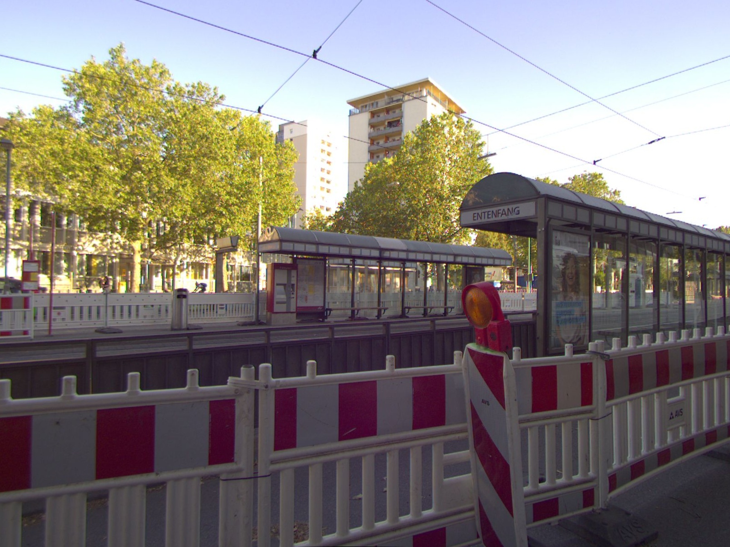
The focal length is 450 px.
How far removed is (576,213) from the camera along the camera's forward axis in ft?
24.3

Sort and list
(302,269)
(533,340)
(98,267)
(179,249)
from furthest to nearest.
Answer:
1. (179,249)
2. (98,267)
3. (302,269)
4. (533,340)

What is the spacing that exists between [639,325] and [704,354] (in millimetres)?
937

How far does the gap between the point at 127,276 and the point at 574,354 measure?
132 feet

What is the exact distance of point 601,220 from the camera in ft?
25.9

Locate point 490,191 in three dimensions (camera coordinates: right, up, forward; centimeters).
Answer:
(207, 130, 748)

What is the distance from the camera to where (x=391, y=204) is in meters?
51.4

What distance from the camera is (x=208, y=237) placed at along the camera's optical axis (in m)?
50.0

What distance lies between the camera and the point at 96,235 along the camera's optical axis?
3854cm

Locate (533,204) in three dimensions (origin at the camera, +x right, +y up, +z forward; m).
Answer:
(2.54, 1.00, 6.86)

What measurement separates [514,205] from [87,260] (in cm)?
4092

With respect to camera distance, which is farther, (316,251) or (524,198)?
(316,251)

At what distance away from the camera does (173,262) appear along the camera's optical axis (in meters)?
41.9

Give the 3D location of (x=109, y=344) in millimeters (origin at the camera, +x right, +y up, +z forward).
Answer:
(-5642, -1517, 9769)

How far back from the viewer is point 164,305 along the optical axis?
1317 centimetres

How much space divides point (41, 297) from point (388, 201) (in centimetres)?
4228

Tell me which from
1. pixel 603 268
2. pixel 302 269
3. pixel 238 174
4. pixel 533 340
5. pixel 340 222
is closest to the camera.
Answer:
pixel 533 340

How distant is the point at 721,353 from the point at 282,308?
480 inches

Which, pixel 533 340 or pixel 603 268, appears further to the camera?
pixel 603 268

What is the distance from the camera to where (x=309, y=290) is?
1596 cm

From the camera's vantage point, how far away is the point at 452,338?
560cm

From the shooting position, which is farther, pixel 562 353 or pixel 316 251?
pixel 316 251

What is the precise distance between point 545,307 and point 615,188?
237 ft
